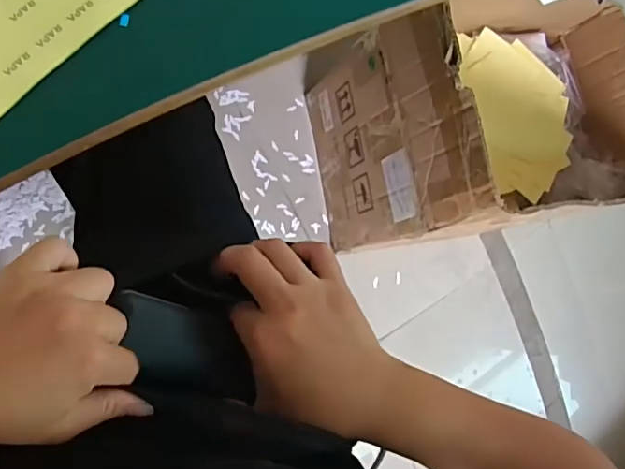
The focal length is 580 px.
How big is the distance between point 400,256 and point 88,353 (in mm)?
986

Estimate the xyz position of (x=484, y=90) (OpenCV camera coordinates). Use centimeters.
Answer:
(31.1, -24.9, 95.9)

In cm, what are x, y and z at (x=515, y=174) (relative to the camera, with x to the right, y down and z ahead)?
(36.1, -10.5, 96.1)

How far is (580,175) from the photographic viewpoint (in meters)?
0.932

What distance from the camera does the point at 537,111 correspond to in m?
0.918

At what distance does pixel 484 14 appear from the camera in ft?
3.062

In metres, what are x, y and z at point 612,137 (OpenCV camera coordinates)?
(0.547, -0.173, 0.917)

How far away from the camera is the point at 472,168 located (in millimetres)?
698

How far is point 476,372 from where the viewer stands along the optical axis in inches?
49.24

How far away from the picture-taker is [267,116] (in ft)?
3.767

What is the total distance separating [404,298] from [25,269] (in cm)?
101.3

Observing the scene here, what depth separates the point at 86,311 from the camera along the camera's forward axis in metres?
0.278

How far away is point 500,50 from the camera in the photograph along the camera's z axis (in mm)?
930

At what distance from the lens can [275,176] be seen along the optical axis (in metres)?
1.134
